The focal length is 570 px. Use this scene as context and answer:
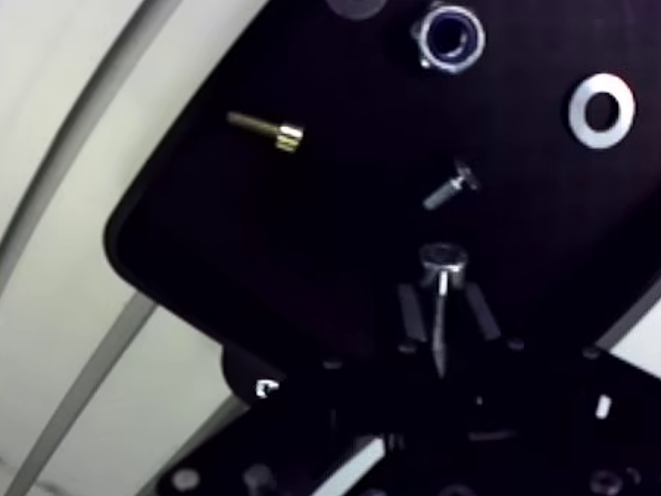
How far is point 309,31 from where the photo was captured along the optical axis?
0.480 feet

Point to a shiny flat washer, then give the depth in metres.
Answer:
[599, 109], 0.158 metres

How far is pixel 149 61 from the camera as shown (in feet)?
0.49

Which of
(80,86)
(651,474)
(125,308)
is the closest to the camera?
(651,474)

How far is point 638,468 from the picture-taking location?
0.290ft

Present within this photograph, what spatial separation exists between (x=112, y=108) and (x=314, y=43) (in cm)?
6.2

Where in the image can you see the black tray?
(305, 252)

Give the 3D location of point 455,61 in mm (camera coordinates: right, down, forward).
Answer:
(33, -50, 143)

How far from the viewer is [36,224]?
172mm

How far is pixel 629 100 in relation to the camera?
154 mm

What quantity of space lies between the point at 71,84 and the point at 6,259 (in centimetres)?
7.1

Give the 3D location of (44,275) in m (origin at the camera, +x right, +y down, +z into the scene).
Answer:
(-0.098, 0.009, 0.176)

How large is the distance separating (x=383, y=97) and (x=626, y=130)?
79 millimetres

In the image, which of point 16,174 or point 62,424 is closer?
point 16,174

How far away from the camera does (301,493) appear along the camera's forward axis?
0.12 meters

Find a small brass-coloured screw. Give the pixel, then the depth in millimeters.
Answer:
(267, 128), 149 millimeters

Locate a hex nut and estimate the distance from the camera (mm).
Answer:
(449, 37), 143 mm

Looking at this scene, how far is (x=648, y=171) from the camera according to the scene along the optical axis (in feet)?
0.55

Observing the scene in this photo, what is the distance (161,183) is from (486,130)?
0.318 feet

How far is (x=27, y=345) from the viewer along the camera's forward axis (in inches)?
7.40

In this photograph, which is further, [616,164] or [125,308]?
[125,308]
